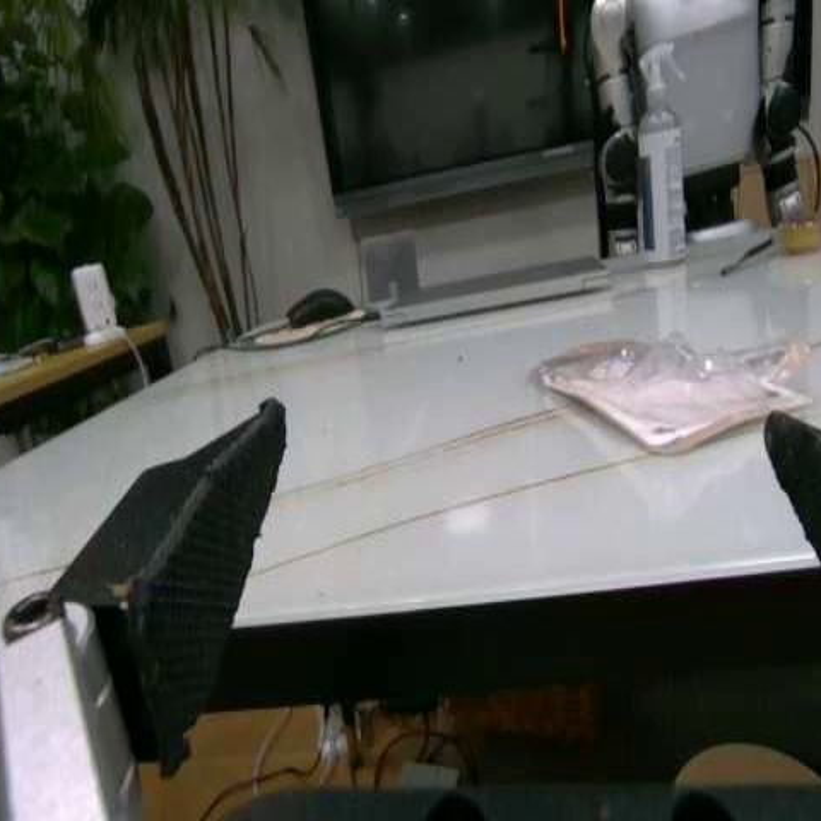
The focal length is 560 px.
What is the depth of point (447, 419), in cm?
42.1
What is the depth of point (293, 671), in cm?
25.8
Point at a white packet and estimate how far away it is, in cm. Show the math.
Position in the image: (669, 394)
Edges: (563, 394), (799, 394)
Apparent size = 799 − 563 = 236 px
Actual size ≈ 14.9 cm
Depth = focal length × actual size / apparent size = 560 × 14.9 / 236 = 35.4 cm
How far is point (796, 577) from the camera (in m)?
0.22
